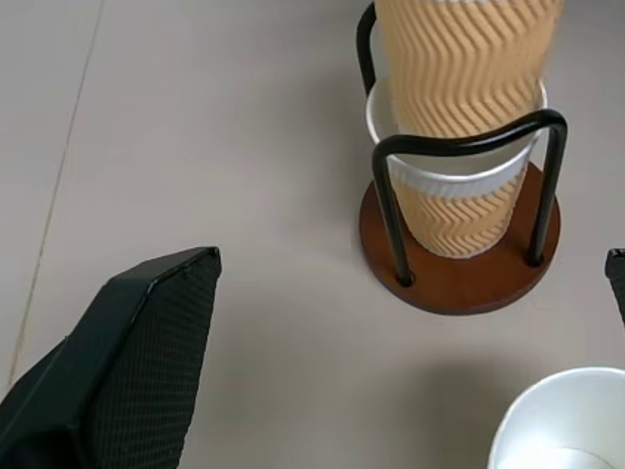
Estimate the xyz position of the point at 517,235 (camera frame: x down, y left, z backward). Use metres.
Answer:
(0.001, -0.103, -0.286)

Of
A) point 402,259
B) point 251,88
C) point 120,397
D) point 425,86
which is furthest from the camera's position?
point 251,88

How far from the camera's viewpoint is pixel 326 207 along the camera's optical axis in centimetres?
33.2

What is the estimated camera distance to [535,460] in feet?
0.74

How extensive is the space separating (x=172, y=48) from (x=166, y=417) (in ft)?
1.26

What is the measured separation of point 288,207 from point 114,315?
0.27 m

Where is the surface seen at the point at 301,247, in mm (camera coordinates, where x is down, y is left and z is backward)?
(7, 5, -323)

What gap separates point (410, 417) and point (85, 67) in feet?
1.11

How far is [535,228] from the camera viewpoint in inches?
9.91

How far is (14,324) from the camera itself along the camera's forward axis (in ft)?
1.11

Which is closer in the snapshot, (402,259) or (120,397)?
(120,397)

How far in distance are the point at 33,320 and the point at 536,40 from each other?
29.9 cm

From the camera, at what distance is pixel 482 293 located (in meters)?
0.28

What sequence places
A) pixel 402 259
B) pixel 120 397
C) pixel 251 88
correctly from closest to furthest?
1. pixel 120 397
2. pixel 402 259
3. pixel 251 88

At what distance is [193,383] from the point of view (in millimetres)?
93

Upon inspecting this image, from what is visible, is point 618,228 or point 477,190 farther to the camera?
point 618,228

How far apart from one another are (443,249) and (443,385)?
65mm

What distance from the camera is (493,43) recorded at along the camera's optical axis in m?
0.16

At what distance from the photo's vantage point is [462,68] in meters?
0.17

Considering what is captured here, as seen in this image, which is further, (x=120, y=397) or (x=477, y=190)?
(x=477, y=190)

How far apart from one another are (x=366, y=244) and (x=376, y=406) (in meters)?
0.08

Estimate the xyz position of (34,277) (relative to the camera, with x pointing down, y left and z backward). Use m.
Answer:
(0.025, 0.162, -0.351)

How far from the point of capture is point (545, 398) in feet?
0.66
